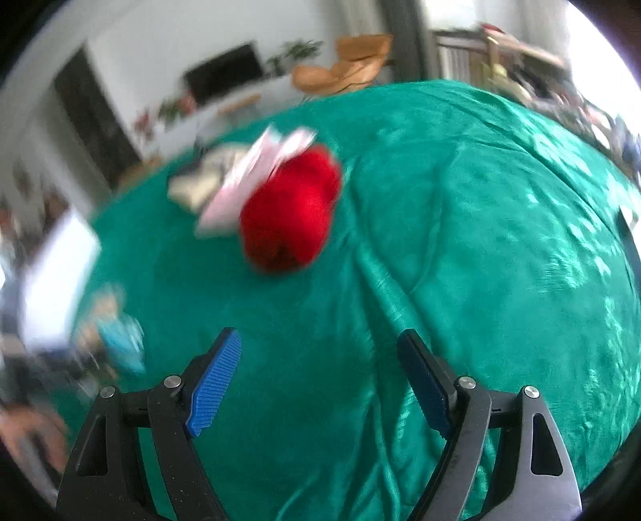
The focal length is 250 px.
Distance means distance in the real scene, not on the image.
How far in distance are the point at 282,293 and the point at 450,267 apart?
11.6cm

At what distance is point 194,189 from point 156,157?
115.00 inches

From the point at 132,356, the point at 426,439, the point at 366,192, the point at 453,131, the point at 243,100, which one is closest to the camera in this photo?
the point at 426,439

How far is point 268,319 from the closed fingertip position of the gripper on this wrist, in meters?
0.046

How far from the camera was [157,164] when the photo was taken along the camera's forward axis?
2.285m

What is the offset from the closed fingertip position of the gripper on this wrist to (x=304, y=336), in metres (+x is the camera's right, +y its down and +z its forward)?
(-0.009, 0.005, 0.017)

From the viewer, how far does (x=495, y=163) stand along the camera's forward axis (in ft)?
0.664

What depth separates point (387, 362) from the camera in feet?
0.401

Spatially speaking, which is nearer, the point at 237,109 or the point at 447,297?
the point at 447,297

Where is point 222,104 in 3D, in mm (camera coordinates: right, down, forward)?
(-1047, -1772, 2150)

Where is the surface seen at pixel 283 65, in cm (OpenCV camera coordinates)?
(-38.0, -219.4, 203.3)

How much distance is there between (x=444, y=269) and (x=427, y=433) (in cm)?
10.1

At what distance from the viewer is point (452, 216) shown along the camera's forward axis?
173mm

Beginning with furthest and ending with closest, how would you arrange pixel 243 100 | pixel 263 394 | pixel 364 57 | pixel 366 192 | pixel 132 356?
pixel 243 100 → pixel 364 57 → pixel 366 192 → pixel 132 356 → pixel 263 394

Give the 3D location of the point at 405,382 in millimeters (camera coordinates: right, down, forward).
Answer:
(45, 60, 112)

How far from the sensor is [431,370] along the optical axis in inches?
3.06

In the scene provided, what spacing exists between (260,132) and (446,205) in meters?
0.391

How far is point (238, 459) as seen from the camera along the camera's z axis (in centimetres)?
10.3

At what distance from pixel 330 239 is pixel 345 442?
14.2cm

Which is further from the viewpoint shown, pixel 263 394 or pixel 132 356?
pixel 132 356

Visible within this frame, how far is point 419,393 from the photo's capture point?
0.083 m

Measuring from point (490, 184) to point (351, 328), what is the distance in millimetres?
189

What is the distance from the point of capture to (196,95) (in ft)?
6.833

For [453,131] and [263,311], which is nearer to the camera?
[263,311]

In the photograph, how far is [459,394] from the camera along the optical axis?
0.064 meters

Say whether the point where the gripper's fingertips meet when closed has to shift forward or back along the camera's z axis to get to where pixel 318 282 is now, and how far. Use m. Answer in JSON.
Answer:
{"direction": "forward", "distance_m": 0.039}

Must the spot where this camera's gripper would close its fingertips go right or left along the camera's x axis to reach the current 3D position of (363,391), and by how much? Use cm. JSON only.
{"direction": "right", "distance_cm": 2.3}
